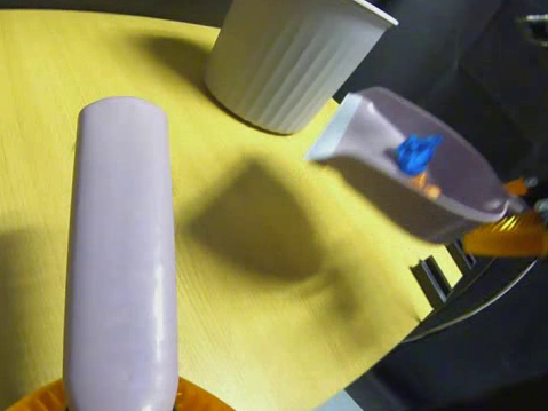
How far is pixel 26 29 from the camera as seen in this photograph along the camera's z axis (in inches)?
14.55

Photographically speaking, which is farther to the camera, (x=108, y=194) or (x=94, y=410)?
(x=108, y=194)

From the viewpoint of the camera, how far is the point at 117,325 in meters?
0.098

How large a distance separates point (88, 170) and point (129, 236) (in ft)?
0.107

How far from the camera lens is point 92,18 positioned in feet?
1.533

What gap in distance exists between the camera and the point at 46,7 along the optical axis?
1.368 feet

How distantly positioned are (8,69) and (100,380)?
0.402 metres

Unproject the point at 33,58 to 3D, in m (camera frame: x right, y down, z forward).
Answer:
(-0.268, -0.210, 0.338)

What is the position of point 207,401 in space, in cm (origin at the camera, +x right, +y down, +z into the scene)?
(-1.6, 7.7, 11.1)

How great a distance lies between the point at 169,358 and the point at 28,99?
0.337 meters

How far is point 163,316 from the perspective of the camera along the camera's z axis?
4.22 inches

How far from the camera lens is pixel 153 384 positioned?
94 millimetres

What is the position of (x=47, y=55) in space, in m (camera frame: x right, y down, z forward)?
(-0.260, -0.221, 0.355)

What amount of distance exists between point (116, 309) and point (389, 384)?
4.183 ft

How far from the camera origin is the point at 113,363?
92 millimetres

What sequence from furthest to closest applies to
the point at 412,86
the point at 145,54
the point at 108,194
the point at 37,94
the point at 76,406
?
the point at 412,86, the point at 145,54, the point at 37,94, the point at 108,194, the point at 76,406

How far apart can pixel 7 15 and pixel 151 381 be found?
579mm

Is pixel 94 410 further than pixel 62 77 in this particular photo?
No

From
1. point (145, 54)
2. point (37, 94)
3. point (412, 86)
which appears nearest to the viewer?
point (37, 94)

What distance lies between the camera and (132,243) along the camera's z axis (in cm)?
11.3

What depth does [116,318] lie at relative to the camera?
0.099 metres

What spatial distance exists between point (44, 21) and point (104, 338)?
1.787 ft
